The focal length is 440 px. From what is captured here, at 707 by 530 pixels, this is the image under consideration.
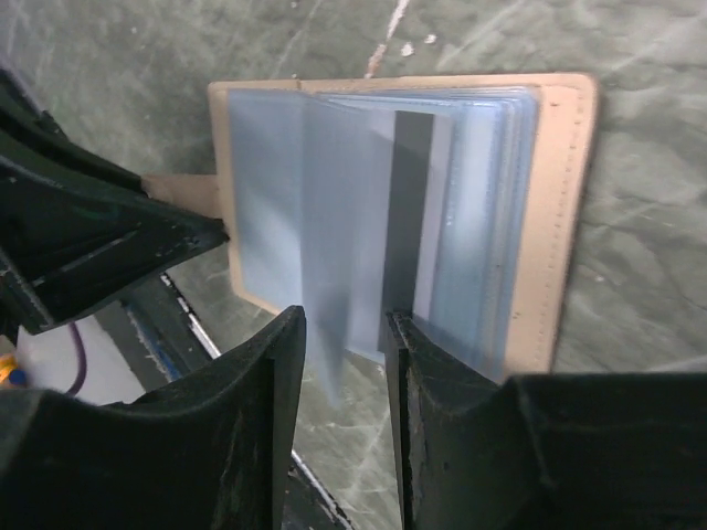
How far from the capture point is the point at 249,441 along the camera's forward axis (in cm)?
8.2

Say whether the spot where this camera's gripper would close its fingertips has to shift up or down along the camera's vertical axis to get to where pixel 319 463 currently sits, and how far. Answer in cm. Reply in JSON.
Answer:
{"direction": "down", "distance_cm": 8.8}

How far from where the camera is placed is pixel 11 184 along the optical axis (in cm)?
14.3

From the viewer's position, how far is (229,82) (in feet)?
0.634

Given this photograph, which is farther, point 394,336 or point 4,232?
point 4,232

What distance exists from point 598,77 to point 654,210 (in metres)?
0.036

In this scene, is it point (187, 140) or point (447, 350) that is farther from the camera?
point (187, 140)

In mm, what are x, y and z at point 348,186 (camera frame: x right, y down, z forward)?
(-5, -28, 160)

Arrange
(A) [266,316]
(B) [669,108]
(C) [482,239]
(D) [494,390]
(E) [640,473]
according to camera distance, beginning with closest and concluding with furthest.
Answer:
(E) [640,473], (D) [494,390], (B) [669,108], (C) [482,239], (A) [266,316]

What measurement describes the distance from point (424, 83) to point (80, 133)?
0.283 m

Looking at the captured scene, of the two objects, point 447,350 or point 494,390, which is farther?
point 447,350

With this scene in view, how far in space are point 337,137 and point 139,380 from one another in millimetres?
281

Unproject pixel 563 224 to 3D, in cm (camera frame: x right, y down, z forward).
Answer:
(5.6, -1.0, 11.9)

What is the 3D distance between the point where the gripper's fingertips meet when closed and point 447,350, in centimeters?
3.6

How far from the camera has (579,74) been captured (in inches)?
4.30

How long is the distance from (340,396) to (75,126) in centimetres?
27.6

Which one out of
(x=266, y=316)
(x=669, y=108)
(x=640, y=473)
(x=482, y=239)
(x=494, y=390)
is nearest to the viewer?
(x=640, y=473)

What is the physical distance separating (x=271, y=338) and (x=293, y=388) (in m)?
0.030

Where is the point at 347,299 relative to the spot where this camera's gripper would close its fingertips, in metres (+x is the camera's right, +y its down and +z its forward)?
(-0.003, -0.002, 0.025)

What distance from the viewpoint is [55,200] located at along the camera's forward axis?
0.154 meters

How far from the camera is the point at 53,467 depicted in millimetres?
35

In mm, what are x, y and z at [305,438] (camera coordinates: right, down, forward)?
(-30, 93, 227)

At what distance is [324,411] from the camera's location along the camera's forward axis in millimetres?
211

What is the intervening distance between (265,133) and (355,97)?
0.159 ft

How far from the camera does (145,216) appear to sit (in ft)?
0.584

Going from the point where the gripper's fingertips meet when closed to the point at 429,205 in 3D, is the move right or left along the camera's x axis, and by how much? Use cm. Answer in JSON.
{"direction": "right", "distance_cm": 2.5}

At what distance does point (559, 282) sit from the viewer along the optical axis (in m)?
0.124
